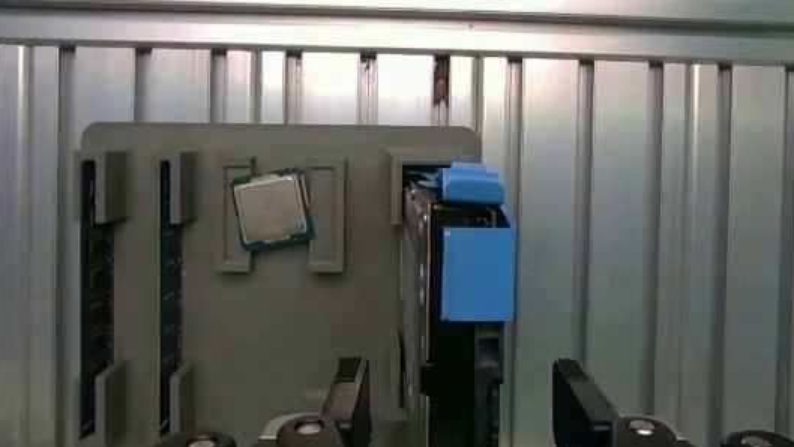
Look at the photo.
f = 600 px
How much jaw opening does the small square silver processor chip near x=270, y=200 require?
Somewhere near 35 millimeters.

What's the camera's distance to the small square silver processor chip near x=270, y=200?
Around 299 millimeters.

